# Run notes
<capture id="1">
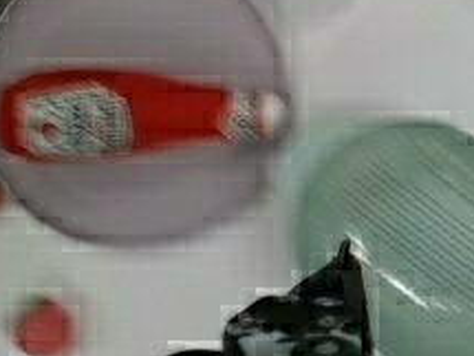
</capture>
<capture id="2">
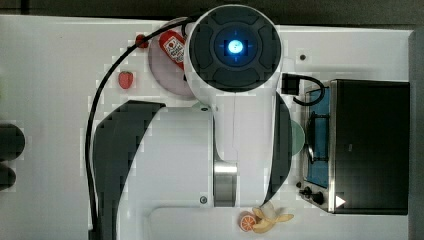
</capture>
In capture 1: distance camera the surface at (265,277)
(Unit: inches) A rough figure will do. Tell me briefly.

The surface at (265,277) is at a depth of 23 in.

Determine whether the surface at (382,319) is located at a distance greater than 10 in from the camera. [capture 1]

yes

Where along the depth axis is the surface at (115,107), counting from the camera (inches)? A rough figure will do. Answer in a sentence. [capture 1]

The photo places the surface at (115,107) at a depth of 21 in.

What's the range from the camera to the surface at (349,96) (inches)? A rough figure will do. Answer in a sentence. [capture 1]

The surface at (349,96) has a depth from the camera of 23 in.

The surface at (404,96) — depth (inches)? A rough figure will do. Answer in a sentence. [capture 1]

The surface at (404,96) lies at roughly 23 in from the camera.

